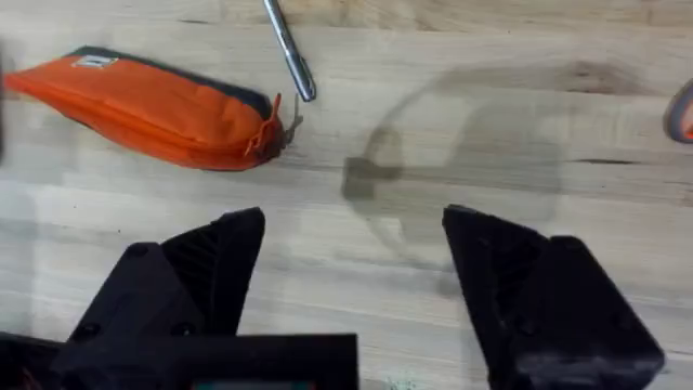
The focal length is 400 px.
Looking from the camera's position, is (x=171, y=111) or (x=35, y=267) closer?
(x=171, y=111)

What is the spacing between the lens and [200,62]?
0.39m

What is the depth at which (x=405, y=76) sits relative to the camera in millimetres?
364

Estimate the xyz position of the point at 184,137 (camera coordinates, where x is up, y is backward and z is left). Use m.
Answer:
(0.042, -0.315, 0.133)

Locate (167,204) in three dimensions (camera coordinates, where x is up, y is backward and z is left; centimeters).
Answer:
(-1.6, -42.8, 19.9)

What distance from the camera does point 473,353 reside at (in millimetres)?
402

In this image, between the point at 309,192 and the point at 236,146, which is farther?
the point at 309,192

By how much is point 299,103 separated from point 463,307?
259mm

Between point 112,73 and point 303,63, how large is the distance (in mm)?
166

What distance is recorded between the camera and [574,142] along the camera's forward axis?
1.150 feet

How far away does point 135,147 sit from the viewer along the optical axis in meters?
0.34

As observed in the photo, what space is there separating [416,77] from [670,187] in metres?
0.24

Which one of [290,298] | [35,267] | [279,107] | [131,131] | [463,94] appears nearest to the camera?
[131,131]

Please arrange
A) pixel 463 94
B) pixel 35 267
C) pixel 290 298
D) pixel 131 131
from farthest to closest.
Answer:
1. pixel 35 267
2. pixel 290 298
3. pixel 463 94
4. pixel 131 131

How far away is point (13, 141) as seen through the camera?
0.44 m

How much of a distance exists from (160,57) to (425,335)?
15.34 inches

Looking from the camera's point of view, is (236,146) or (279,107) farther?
(279,107)

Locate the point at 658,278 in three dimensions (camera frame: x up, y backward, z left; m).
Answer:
(-0.082, -0.360, -0.280)

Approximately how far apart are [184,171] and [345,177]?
0.567ft

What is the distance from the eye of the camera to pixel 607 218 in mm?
358

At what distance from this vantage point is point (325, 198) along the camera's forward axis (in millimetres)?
398

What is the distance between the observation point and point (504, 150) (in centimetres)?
36.2

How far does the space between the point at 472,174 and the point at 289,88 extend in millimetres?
193
